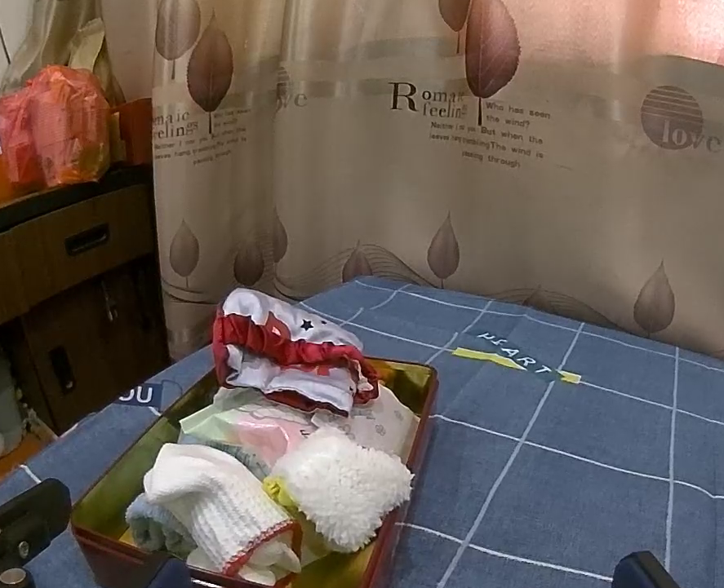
Input: Report the depth value at the spot at (10, 461).
Output: about 76.6 cm
Input: Report the depth value at the spot at (230, 313).
Output: about 30.0 cm
Input: Report the depth value at the spot at (646, 400).
Output: about 42.1 cm
Input: Report the depth value at the spot at (410, 195).
Output: about 69.3 cm
Input: Report the depth value at the spot at (346, 418).
Output: about 30.9 cm
